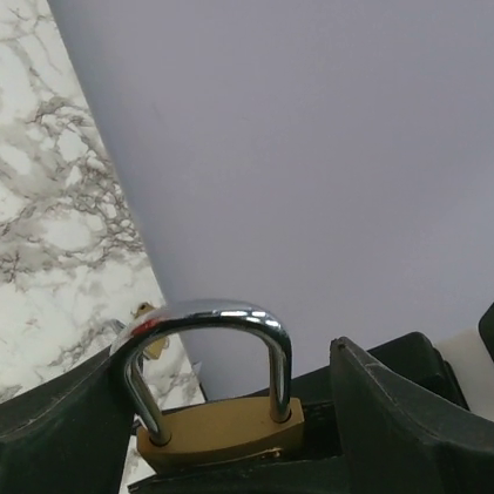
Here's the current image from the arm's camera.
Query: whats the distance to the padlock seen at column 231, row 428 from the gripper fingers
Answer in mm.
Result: I estimate 30 mm.
